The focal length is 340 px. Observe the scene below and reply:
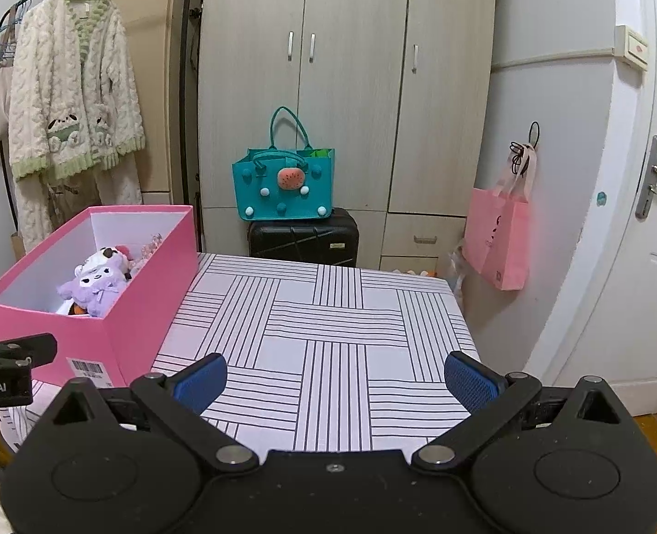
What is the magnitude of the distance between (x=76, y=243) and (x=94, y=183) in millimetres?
966

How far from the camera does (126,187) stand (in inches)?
44.87

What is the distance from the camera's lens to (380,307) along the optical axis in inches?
18.57

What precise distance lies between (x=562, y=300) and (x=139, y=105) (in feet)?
4.99

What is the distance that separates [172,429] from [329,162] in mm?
967

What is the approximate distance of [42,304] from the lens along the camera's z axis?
34.3 cm

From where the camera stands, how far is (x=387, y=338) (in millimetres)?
413

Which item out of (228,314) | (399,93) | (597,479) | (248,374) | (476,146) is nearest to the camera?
(597,479)

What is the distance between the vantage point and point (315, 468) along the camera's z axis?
5.8cm

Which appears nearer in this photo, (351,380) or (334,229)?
(351,380)

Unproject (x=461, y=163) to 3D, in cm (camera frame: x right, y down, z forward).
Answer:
(49.8, -39.2, 117.6)

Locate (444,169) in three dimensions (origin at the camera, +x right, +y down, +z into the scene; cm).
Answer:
(43.0, -36.3, 118.5)

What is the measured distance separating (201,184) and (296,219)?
39.0 cm

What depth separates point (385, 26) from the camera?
922mm

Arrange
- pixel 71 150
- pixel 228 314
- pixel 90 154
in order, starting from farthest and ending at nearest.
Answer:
pixel 90 154 → pixel 71 150 → pixel 228 314

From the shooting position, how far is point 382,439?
28.2cm

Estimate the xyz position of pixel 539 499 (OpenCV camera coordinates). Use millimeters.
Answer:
(36, 39, 39)

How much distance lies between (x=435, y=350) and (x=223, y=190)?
0.99 meters

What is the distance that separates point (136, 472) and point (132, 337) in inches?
11.27

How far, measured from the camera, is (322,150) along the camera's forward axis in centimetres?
105.6

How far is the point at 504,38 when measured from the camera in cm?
92.7

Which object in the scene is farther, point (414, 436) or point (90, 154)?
point (90, 154)

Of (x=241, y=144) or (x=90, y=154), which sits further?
(x=241, y=144)
